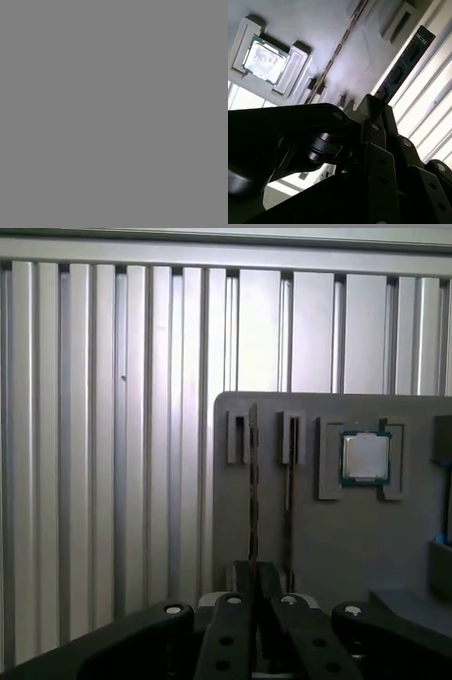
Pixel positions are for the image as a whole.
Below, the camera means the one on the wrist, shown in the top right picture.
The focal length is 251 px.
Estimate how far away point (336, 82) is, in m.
0.256
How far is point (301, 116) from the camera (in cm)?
9.8
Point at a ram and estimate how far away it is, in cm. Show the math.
Position in the image: (405, 61)
Endpoints: (381, 99), (428, 30)
Apparent size = sqrt((428 - 381)**2 + (99 - 30)**2) = 83 px
True size ~ 4.8 cm
Distance from the camera = focal length * true size / apparent size = 251 * 4.8 / 83 = 14.5 cm
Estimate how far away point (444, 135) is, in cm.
29.1
